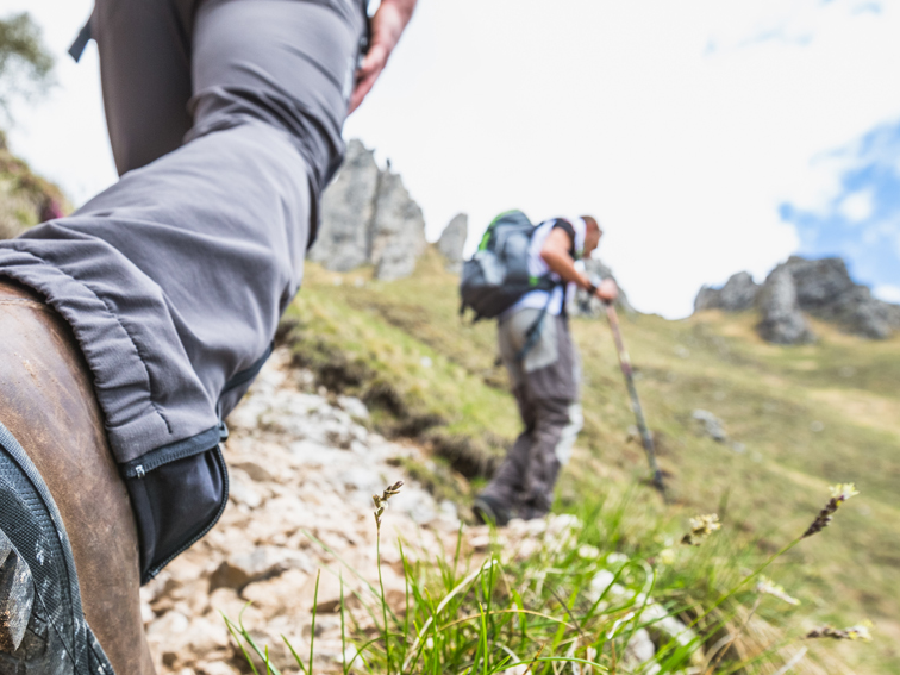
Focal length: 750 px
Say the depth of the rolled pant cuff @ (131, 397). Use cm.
36

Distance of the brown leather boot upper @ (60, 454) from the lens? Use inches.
13

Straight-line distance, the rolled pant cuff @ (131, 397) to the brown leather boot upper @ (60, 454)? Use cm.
5

